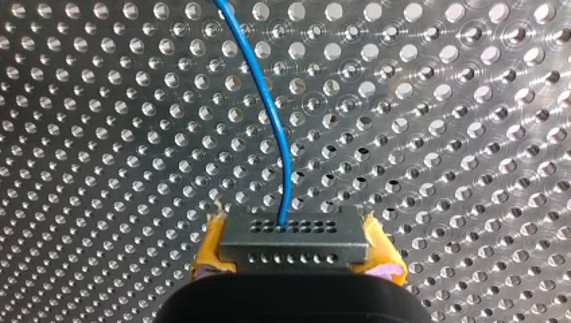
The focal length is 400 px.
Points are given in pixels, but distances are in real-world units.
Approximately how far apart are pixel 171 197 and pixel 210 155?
0.165 feet

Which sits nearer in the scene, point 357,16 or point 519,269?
point 357,16

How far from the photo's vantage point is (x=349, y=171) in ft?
0.84

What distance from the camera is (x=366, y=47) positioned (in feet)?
0.72

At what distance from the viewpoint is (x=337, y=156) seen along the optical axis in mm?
252

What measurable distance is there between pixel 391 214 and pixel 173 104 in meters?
0.16

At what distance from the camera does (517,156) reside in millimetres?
226

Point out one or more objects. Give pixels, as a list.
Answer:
- blue cable (265,88)
- dark grey connector (294,236)

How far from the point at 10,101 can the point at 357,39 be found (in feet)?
0.81

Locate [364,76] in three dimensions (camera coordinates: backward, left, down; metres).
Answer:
(-0.226, -0.043, -0.054)

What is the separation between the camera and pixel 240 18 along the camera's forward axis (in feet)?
0.75

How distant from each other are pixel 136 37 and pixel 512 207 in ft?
0.81

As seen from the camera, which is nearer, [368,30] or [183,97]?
[368,30]

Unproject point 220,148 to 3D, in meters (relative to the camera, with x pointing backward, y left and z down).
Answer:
(-0.269, 0.045, -0.016)

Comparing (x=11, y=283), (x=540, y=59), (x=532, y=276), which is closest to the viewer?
(x=540, y=59)

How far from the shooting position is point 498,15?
0.648ft

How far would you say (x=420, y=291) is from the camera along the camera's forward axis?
0.28 metres

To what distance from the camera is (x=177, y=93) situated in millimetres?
258
